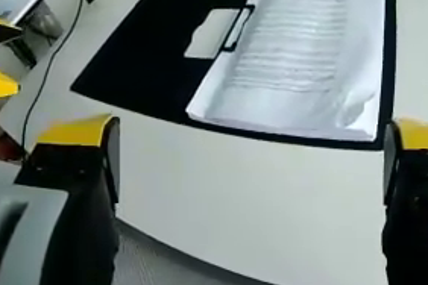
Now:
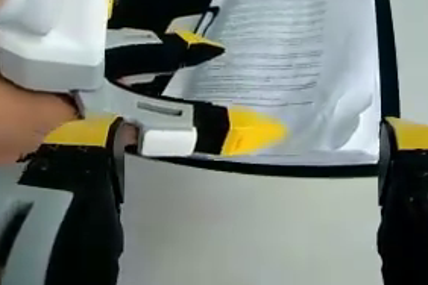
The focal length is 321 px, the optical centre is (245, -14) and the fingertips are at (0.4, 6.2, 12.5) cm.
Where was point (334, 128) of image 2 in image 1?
[345, 111]
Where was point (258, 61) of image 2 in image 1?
[288, 55]
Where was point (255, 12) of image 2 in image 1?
[287, 14]
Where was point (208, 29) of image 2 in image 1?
[246, 24]
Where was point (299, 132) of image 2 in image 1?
[317, 113]
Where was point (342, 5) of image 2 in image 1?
[359, 16]
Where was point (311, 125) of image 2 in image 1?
[327, 108]
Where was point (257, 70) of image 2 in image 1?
[286, 62]
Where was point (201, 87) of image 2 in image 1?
[239, 71]
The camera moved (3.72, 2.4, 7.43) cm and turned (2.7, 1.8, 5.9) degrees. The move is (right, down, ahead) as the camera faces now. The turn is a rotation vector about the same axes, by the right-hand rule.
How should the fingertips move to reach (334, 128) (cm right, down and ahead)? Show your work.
Same point in image 1: (345, 111)
Lens distortion: too large to triangulate
Estimated depth ≈ 20.8 cm
Right of the camera ≈ 6.4 cm
Down from the camera ≈ 10.2 cm
From the fingertips = (right, down, depth) - fingertips = (6.4, 10.2, 20.8) - (0.4, 6.2, 12.5) = (6.0, 4.0, 8.3) cm
Between the fingers? no
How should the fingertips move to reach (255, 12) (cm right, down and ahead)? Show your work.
Same point in image 1: (287, 14)
Lens distortion: small
Corrected for the turn = (287, 14) rotated by (-2.7, -1.8, -5.9) degrees = (280, 25)
Disparity in x = 280 - 255 = 25 px
Pixels from centre = 280 - 245 = 35 px
Depth = (focal length × move right - pixels from centre × move ahead) / disparity = (321 × 3.72 - 35 × 7.43) / 25 = (1194.12 - 260.05) / 25 = 934.07 / 25 = 37.4 cm
Right of the camera = (x - centre x) × depth / focal length = (255 - 245) × 37.4 / 321 = 1.2 cm
Down from the camera = (y - centre y) × depth / focal length = (12 - (-14)) × 37.4 / 321 = 3.0 cm
From the fingertips = (right, down, depth) - fingertips = (1.2, 3.0, 37.4) - (0.4, 6.2, 12.5) = (0.8, -3.2, 24.9) cm
Between the fingers? no
